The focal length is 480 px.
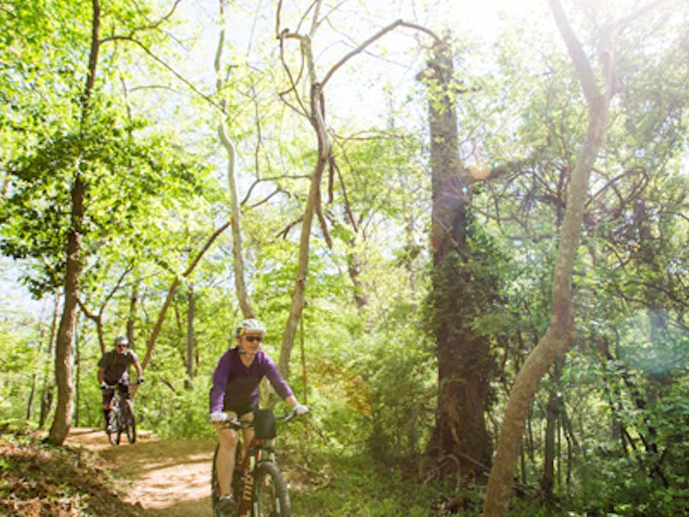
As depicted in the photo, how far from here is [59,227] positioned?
822 centimetres

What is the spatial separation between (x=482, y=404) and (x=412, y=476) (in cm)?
192

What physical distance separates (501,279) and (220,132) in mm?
6532

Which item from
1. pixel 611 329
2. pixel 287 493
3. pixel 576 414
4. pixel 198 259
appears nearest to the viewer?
pixel 287 493

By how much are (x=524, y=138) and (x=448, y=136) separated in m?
1.82

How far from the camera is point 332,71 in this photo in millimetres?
8503

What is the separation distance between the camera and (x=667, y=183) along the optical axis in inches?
309

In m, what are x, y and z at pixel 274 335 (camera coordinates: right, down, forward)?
(-1.98, 2.26, 14.55)

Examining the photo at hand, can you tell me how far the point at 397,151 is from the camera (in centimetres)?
1100

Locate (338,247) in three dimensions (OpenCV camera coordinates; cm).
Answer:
(-11, -28, 1244)

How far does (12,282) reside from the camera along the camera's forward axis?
2345cm

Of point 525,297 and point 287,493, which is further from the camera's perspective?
point 525,297

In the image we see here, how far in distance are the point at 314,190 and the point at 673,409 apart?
21.2 feet

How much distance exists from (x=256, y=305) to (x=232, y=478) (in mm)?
9882

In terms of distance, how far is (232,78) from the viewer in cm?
1175

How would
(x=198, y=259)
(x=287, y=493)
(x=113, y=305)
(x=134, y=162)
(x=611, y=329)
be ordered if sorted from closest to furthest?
(x=287, y=493) → (x=611, y=329) → (x=134, y=162) → (x=198, y=259) → (x=113, y=305)

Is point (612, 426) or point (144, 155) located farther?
point (612, 426)

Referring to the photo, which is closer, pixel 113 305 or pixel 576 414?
pixel 576 414

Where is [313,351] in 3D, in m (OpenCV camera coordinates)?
(-0.76, 2.42, 12.81)

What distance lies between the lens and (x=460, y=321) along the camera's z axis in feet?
30.2

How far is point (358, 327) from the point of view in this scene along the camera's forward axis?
13.2 meters

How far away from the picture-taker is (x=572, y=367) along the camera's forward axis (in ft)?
20.4

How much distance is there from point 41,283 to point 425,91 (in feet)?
24.5
